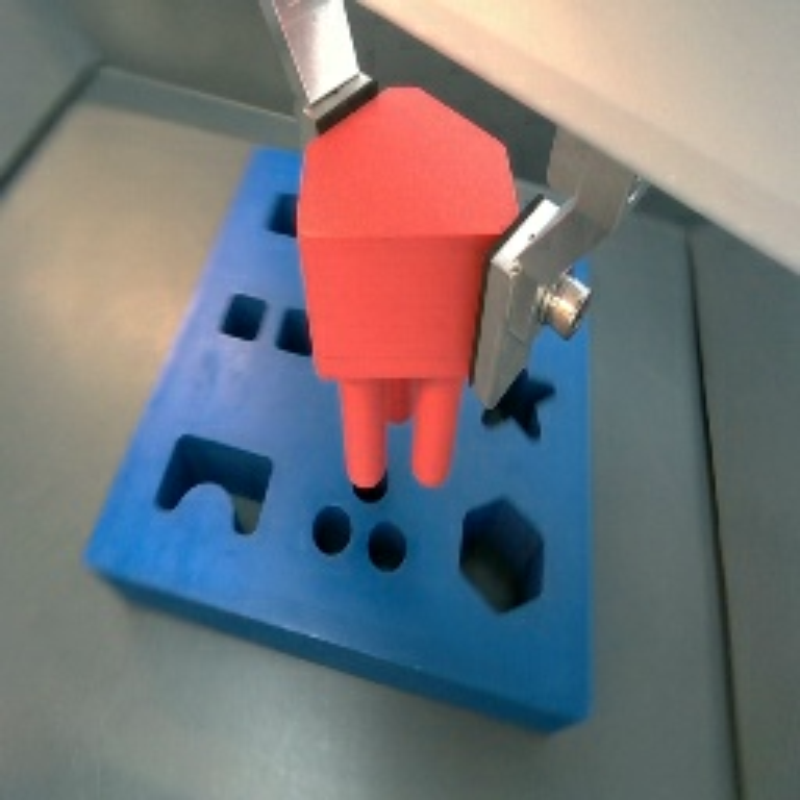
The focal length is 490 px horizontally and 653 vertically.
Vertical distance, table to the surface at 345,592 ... 49mm.
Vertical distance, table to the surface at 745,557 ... 17mm.
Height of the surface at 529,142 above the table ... 30mm.
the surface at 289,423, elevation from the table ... 50mm.
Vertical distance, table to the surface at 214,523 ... 49mm.
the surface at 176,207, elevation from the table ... 0mm.
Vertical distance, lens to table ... 267mm.
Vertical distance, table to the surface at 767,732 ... 17mm.
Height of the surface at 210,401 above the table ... 49mm.
